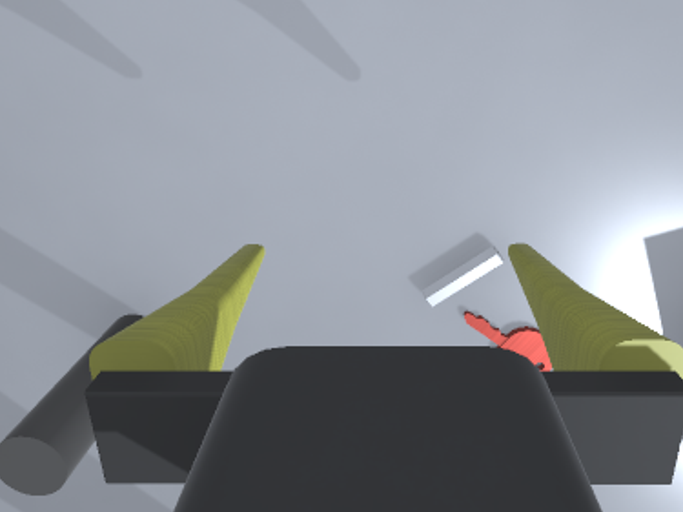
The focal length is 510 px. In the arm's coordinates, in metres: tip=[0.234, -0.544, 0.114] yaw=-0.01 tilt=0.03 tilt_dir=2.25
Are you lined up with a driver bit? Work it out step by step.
Driver bit: at (463, 276)
Spot straight below the gripper: (388, 192)
Offset right in the picture: about 0.029 m
Offset up in the picture: about -0.033 m
Picture right, in the arm's axes = (cos(yaw), sin(yaw)) = (cos(-0.01), sin(-0.01)) = (1.000, -0.010)
Picture up, in the arm's axes = (-sin(yaw), cos(yaw)) = (0.010, 1.000)
Move = offset right * picture right + offset up * picture up = 0.029 * (1.000, -0.010) + (-0.033) * (0.010, 1.000) = (0.029, -0.033) m
New position = tip + move = (0.234, -0.544) + (0.029, -0.033) = (0.263, -0.577) m
Distance to move = sqrt(0.029^2 + (-0.033)^2) = 0.044 m
Lined up (within 0.02 m)? 0.044 >= 0.02, so no
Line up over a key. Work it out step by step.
Key: at (514, 339)
Spot straight below the gripper: (388, 192)
Offset right in the picture: about 0.054 m
Offset up in the picture: about -0.064 m
Picture right, in the arm's axes = (cos(yaw), sin(yaw)) = (cos(-0.01), sin(-0.01)) = (1.000, -0.010)
Picture up, in the arm's axes = (-sin(yaw), cos(yaw)) = (0.010, 1.000)
Move = offset right * picture right + offset up * picture up = 0.054 * (1.000, -0.010) + (-0.064) * (0.010, 1.000) = (0.053, -0.065) m
New position = tip + move = (0.234, -0.544) + (0.053, -0.065) = (0.287, -0.609) m
Distance to move = sqrt(0.053^2 + (-0.065)^2) = 0.084 m
Already lined up (within 0.02 m)? 0.084 >= 0.02, so no
